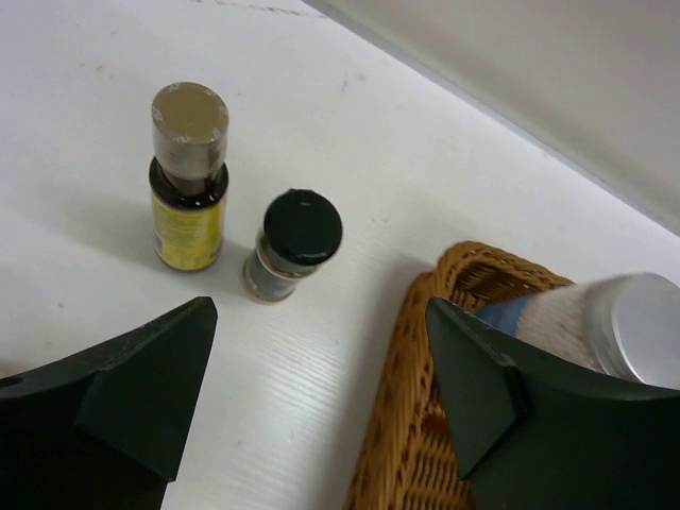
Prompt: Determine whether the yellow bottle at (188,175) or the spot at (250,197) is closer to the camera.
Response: Of the yellow bottle at (188,175) and the spot at (250,197), the one in front from the camera's view is the yellow bottle at (188,175).

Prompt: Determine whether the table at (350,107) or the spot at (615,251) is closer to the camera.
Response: Of the table at (350,107) and the spot at (615,251), the one in front from the camera's view is the table at (350,107).

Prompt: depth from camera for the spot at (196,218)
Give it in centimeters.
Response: The depth of the spot at (196,218) is 20.2 cm.

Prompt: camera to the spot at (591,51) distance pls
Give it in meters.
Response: The z-distance from the camera to the spot at (591,51) is 0.367 m.

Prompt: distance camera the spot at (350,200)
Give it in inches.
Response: Relative to the camera, the spot at (350,200) sits at a depth of 13.5 in.

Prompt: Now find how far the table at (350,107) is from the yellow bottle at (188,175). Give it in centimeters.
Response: The vector from the yellow bottle at (188,175) to the table at (350,107) has a length of 23.9 cm.

